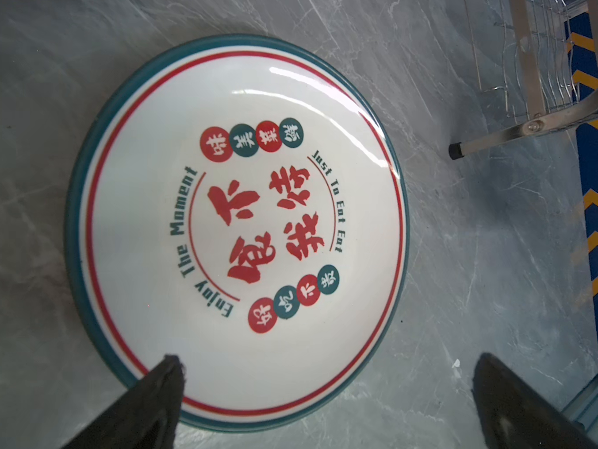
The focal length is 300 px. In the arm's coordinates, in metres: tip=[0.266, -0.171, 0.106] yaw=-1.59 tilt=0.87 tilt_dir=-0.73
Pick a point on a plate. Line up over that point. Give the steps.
Plate: at (236, 222)
Where the gripper would land: (239, 321)
Offset right in the picture ≈ -0.004 m
Offset up in the picture ≈ 0.050 m
Picture right, in the arm's axes = (cos(yaw), sin(yaw)) = (cos(-1.59), sin(-1.59)) = (-0.019, -1.000)
Picture up, in the arm's axes = (-sin(yaw), cos(yaw)) = (1.000, -0.019)
Move = offset right × picture right + offset up × picture up = -0.004 × (-0.019, -1.000) + 0.050 × (1.000, -0.019) = (0.050, 0.003) m
Target = tip + move = (0.266, -0.171) + (0.050, 0.003) = (0.316, -0.168) m
Length of the move = √(0.050² + 0.003²) = 0.050 m
Already lined up (within 0.02 m)? 0.050 ≥ 0.02, so no
